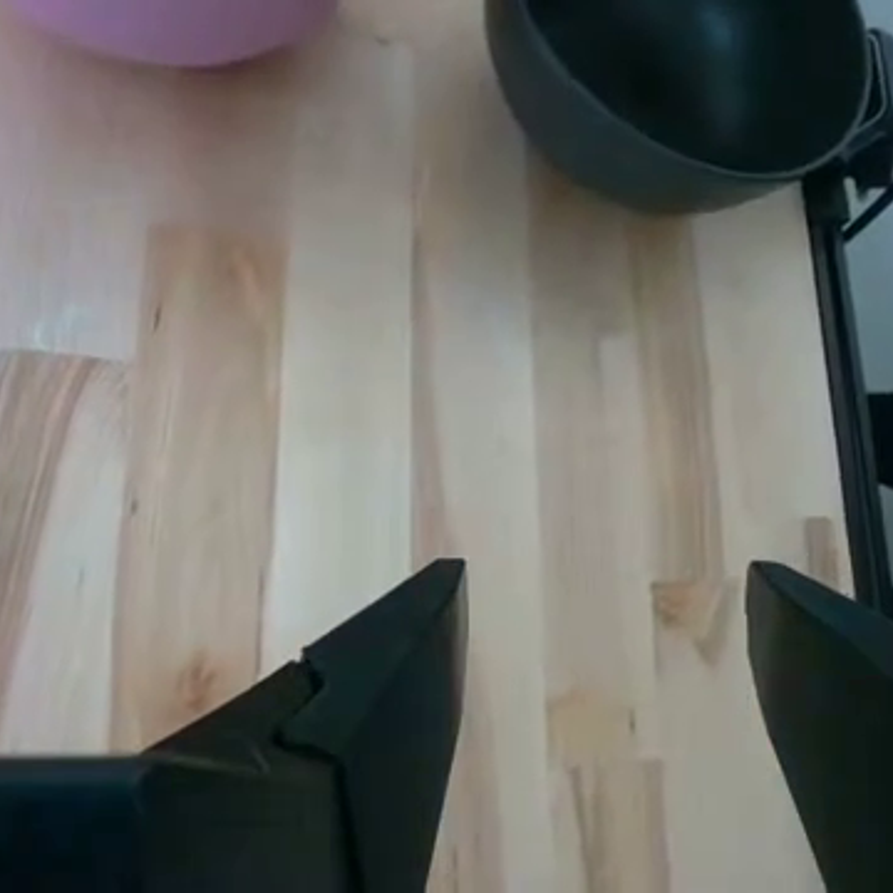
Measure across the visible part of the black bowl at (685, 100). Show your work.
Real size ~ 13.0 cm
Opposite edges: (509, 106), (864, 106)
Apparent size = 864 - 509 = 355 px
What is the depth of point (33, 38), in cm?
25.7
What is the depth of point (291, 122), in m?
0.29
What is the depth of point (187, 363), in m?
0.25
